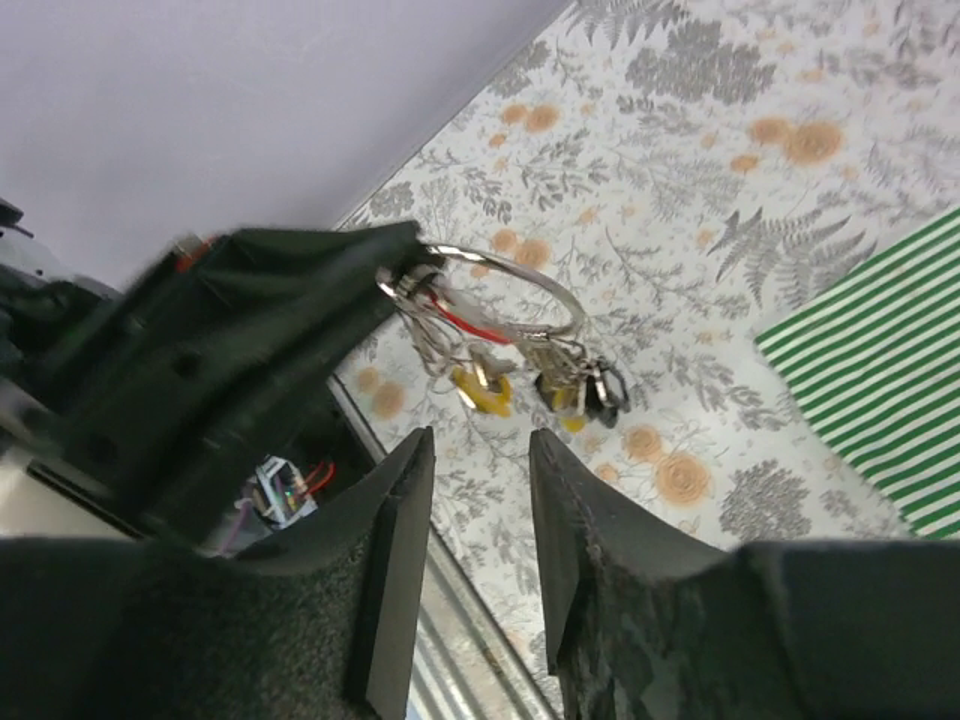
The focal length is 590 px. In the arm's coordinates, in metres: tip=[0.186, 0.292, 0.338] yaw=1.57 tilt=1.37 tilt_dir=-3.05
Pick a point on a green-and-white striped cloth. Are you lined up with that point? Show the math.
Green-and-white striped cloth: at (867, 356)
Spot straight below the gripper: (681, 588)
Error right in the image ≈ 0.149 m
Error up in the image ≈ 0.141 m
Image right, in the arm's axes = (cos(yaw), sin(yaw)) = (cos(1.57), sin(1.57)) = (0.001, 1.000)
Image up, in the arm's axes = (-sin(yaw), cos(yaw)) = (-1.000, 0.001)
Move = error right × image right + error up × image up = 0.149 × (0.001, 1.000) + 0.141 × (-1.000, 0.001) = (-0.141, 0.149) m
Goal = tip + move = (0.186, 0.292) + (-0.141, 0.149) = (0.045, 0.441) m
Distance to move = √((-0.141)² + 0.149²) = 0.205 m
Lined up (within 0.02 m)? 0.205 ≥ 0.02, so no
